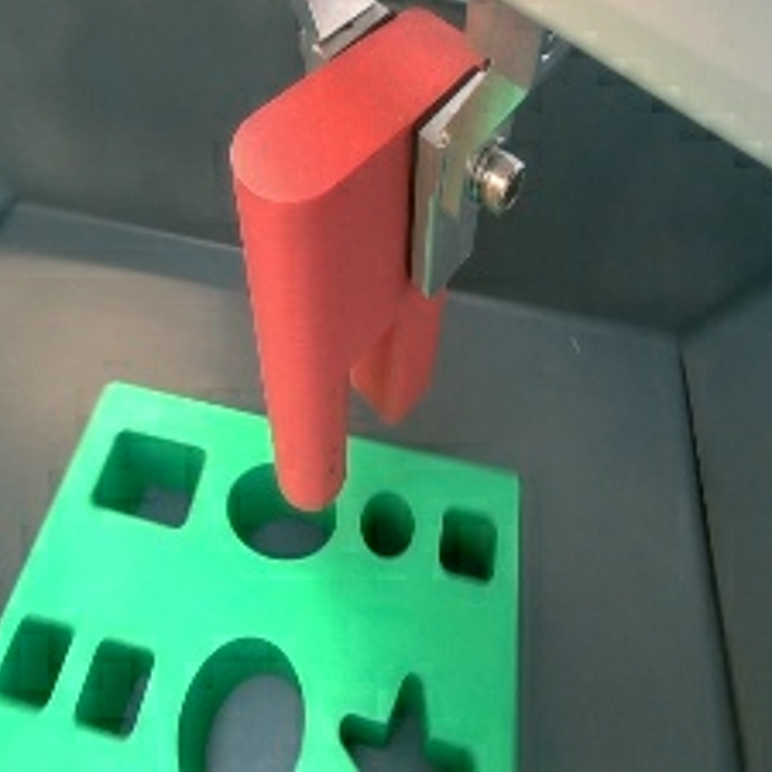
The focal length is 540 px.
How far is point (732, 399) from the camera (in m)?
0.330
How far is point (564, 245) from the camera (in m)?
0.371
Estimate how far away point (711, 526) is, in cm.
30.8
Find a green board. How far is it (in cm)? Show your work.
Location: (156, 581)
Opposite edges: (22, 578), (516, 578)
Size in the image = 516 - 22 = 494 px
Real size ≈ 23.4 cm
Distance = focal length * real size / size in the image = 540 * 23.4 / 494 = 25.6 cm
